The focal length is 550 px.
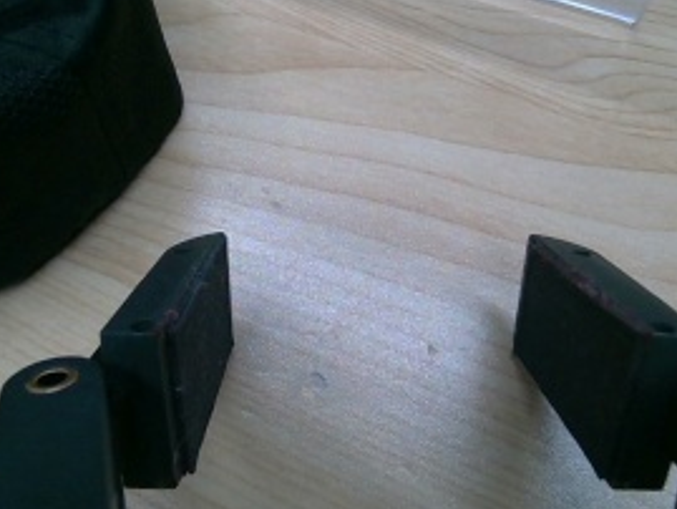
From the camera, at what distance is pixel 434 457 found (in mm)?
106

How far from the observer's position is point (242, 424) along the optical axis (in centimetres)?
10.9

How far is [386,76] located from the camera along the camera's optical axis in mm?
155

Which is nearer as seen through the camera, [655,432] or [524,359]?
[655,432]

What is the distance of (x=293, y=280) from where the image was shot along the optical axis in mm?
124

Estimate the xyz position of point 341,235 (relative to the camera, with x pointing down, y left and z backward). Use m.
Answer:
(-0.004, -0.001, -0.130)

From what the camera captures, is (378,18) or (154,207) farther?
(378,18)

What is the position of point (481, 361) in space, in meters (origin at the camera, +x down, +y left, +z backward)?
(0.023, -0.030, -0.116)

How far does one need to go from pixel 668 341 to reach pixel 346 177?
8.7cm

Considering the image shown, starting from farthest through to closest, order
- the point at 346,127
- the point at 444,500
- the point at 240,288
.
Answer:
the point at 346,127, the point at 240,288, the point at 444,500

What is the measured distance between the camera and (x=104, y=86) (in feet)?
0.385

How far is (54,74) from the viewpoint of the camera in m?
0.107

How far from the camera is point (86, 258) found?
126 millimetres

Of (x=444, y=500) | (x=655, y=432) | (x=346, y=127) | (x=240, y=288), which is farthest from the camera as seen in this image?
(x=346, y=127)

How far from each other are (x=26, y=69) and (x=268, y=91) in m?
0.063

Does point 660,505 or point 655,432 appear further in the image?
point 660,505

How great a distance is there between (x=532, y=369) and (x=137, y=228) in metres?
0.093

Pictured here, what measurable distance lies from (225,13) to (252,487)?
5.35 inches

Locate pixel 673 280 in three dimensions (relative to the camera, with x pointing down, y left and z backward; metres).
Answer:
(0.006, -0.077, -0.126)

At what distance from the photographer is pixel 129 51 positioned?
123 mm

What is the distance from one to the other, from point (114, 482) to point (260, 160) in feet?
0.331

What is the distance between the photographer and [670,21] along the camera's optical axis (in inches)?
6.67

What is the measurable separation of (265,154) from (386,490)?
0.084 m
